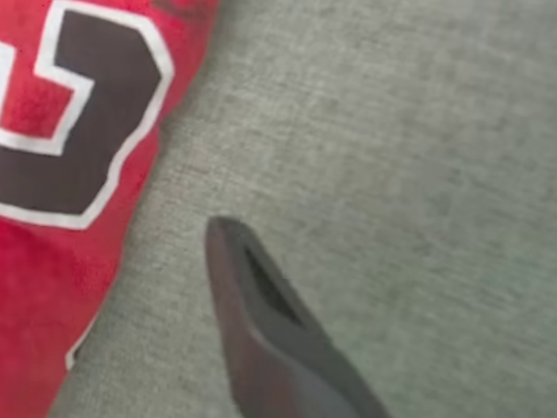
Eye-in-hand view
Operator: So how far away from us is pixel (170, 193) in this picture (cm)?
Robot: roughly 13.9 centimetres
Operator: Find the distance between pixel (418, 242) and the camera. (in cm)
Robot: roughly 13.8 centimetres
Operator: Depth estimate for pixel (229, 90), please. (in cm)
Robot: roughly 13.6 centimetres
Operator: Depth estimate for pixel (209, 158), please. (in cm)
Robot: roughly 13.8 centimetres
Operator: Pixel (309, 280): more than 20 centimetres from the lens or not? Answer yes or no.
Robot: no
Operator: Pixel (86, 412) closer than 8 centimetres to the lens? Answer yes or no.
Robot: no
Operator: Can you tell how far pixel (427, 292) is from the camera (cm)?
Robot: roughly 13.9 centimetres
